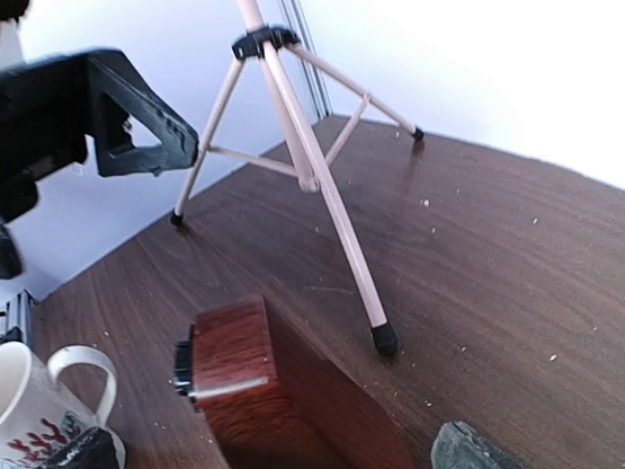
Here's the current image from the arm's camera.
Would the stand leg at (295, 49) need a longer hook than the mug at (12, 412) to pull it in to the camera? Answer: Yes.
Suppose a leash fixed at the camera lets a toy go as far as the mug at (12, 412) at most. Could the toy get to the stand leg at (295, 49)? Answer: No.
Were the mug at (12, 412) swapped with the stand leg at (295, 49), would the mug at (12, 412) move toward the left side of the frame? Answer: No.
With scissors working down from the picture's top, which of the stand leg at (295, 49) or the mug at (12, 412) do they reach first? Answer: The stand leg.
Moving rightward in the image from the mug at (12, 412), is the gripper heading away from or toward the stand leg at (295, 49)? Answer: Toward.
In a top-to-bottom list of what's in the photo, would the mug at (12, 412) be placed after the stand leg at (295, 49)? Answer: Yes.
